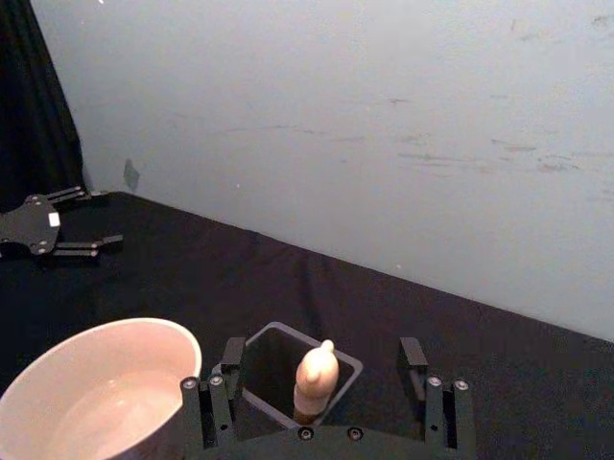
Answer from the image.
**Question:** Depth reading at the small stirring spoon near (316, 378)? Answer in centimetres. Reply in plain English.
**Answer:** Roughly 14.8 cm.

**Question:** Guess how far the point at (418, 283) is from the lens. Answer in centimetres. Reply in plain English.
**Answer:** About 48.3 cm from the camera.

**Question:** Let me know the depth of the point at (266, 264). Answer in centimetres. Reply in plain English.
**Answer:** 52.9 cm.

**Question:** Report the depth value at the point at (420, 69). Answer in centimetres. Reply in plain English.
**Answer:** Estimated at 38.6 cm.

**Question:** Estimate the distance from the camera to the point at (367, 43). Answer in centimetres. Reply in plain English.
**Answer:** Its depth is about 40.8 cm.

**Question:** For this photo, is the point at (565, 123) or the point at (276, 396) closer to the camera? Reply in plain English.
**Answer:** The closer one is the point at (276, 396).

